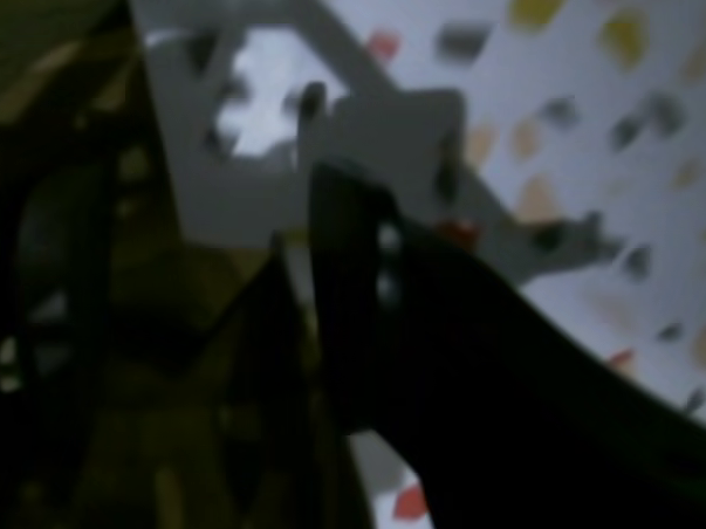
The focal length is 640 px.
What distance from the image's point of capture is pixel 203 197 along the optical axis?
0.399ft

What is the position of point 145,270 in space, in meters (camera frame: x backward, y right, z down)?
(-0.119, -0.040, 0.001)

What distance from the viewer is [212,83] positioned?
4.70 inches

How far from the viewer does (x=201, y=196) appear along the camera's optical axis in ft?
0.399

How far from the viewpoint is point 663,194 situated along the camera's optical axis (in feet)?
0.570

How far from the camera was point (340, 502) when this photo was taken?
14.4cm

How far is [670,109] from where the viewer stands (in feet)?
0.560

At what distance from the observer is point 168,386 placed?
0.415 ft

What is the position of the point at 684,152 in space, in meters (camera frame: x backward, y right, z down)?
(-0.175, 0.077, -0.027)

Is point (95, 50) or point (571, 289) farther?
point (571, 289)

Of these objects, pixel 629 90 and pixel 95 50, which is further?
pixel 629 90

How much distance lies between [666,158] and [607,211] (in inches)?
0.82

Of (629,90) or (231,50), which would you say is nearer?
(231,50)

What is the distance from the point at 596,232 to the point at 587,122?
26mm

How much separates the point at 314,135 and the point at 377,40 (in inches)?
0.92

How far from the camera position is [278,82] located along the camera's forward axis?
0.125m

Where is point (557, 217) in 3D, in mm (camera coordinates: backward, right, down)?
(-160, 45, -11)

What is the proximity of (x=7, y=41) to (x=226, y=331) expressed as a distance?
0.229 ft

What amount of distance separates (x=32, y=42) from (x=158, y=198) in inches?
1.47

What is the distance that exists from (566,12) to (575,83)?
16 mm

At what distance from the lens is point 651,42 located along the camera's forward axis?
0.542 ft
